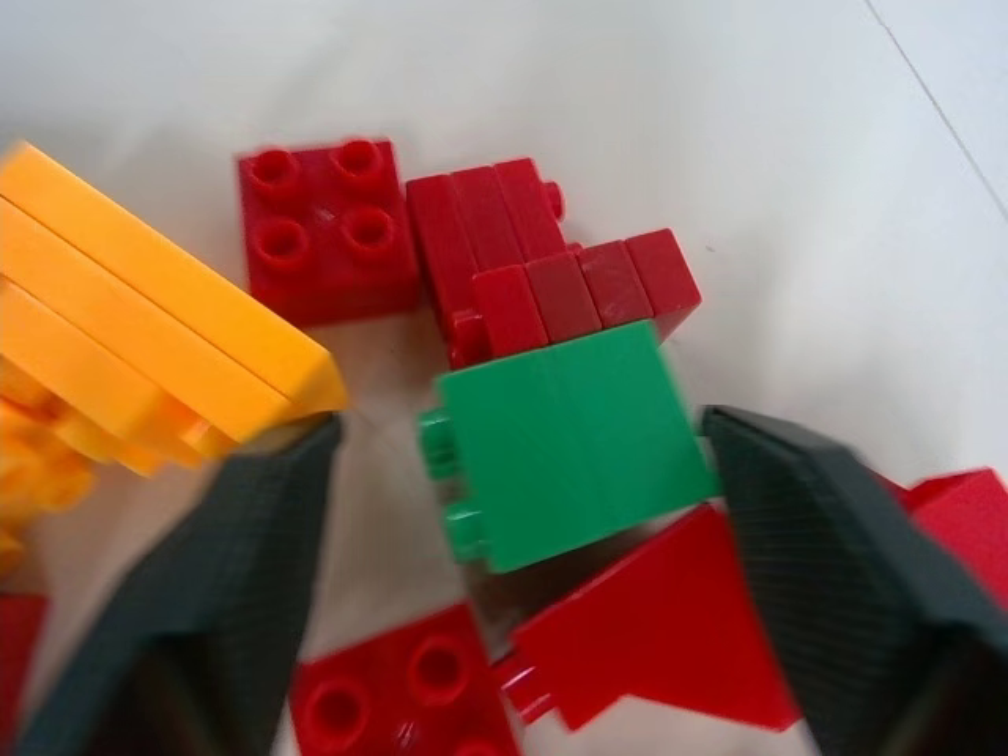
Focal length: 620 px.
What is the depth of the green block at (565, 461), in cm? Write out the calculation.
True size ≈ 3.1 cm
Edge pixels: (527, 352), (594, 542)
Apparent size = sqrt((594 - 527)^2 + (542 - 352)^2) = 201 px
Depth = focal length * true size / apparent size = 620 * 3.1 / 201 = 9.6 cm
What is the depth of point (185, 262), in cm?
9.6
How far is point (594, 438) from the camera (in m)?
0.097
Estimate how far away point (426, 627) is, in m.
0.095
